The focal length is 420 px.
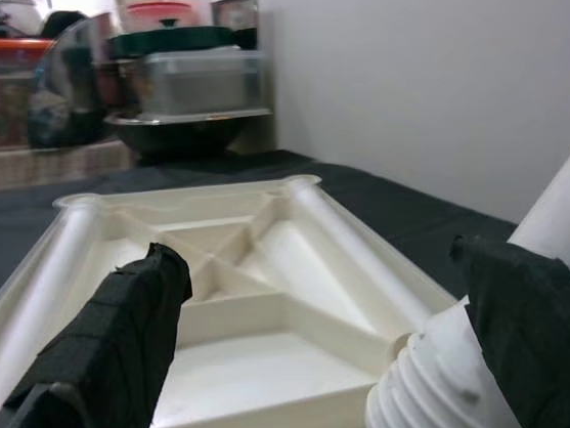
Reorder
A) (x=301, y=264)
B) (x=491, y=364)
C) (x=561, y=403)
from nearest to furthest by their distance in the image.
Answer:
(x=561, y=403), (x=491, y=364), (x=301, y=264)

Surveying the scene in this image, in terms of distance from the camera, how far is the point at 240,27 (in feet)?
3.240

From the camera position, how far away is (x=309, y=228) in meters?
0.489

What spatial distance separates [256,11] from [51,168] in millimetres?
631

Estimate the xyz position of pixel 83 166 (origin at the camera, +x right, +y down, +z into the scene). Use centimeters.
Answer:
(-51.8, -12.2, 107.2)

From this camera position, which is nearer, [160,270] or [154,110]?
[160,270]

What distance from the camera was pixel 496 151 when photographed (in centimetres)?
59.6

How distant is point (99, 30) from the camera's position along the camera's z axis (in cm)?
110.2

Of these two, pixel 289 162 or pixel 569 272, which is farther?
pixel 289 162

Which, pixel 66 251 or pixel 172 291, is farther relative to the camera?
pixel 66 251

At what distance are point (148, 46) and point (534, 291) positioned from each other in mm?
957

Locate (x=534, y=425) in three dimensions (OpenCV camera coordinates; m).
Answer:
(0.045, 0.038, 0.072)

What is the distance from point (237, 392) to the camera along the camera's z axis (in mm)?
269

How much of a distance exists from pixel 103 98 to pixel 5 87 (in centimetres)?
22.0

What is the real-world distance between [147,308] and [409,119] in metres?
0.690

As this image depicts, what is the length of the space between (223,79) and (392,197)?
1.620 ft

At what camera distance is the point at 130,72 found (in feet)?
3.401

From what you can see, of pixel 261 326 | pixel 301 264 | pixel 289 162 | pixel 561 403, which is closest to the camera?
pixel 561 403

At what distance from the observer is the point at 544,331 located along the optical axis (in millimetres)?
69

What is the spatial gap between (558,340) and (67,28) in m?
1.298

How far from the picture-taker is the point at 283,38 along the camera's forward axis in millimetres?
907

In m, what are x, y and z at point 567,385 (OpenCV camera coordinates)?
(0.045, 0.027, 0.064)

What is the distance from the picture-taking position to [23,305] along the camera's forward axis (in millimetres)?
316
